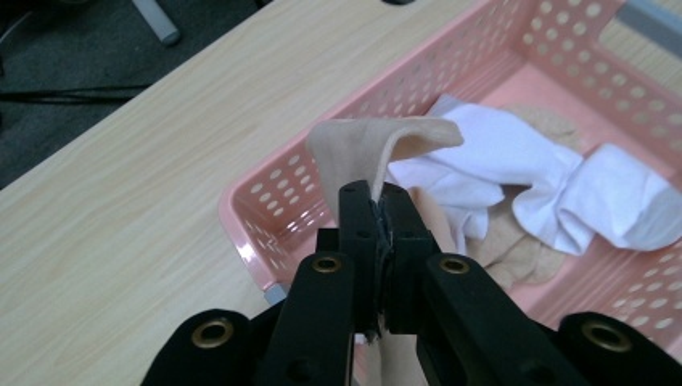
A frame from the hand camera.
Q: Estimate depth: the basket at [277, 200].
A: The basket at [277, 200] has a depth from the camera of 25.1 centimetres.
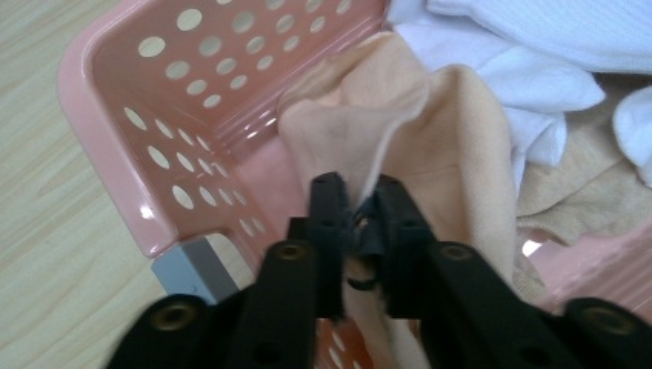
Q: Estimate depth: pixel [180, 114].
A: Pixel [180, 114] has a depth from the camera of 14.1 centimetres.
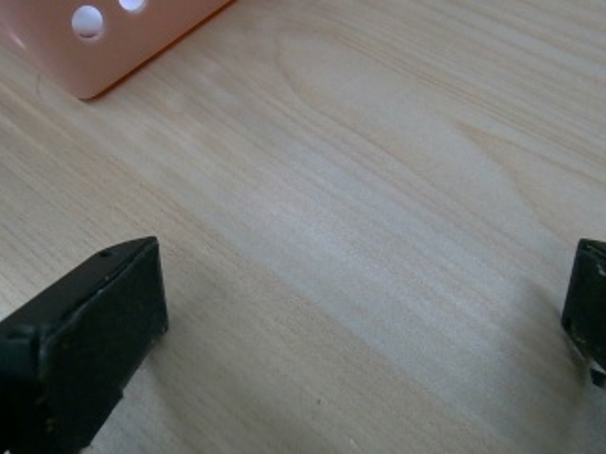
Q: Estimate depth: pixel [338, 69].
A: Pixel [338, 69] has a depth from the camera of 16.7 centimetres.
